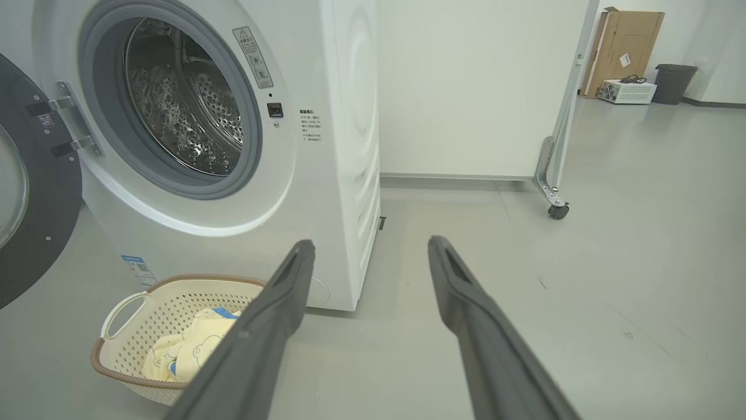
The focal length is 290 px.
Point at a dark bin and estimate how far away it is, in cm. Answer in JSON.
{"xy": [676, 81], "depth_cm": 233.9}
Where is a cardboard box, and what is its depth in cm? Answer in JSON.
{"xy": [633, 52], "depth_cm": 236.1}
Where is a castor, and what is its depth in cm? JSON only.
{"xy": [558, 210], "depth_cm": 96.9}
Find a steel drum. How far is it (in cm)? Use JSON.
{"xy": [187, 117], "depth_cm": 67.2}
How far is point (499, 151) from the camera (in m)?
1.08
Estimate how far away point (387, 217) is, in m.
1.04
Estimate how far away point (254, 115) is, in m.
0.46
